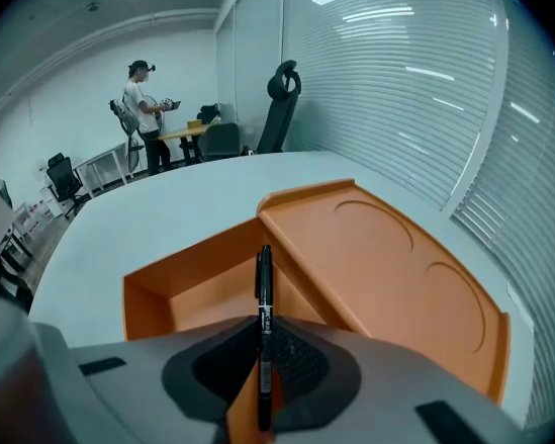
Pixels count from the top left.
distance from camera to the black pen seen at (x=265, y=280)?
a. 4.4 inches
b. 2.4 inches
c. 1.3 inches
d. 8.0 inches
a. 4.4 inches
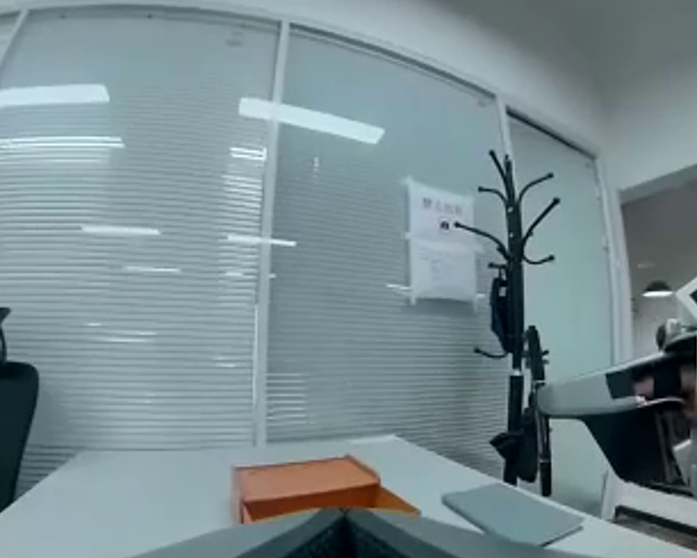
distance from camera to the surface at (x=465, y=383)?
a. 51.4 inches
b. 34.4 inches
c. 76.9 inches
a. 51.4 inches
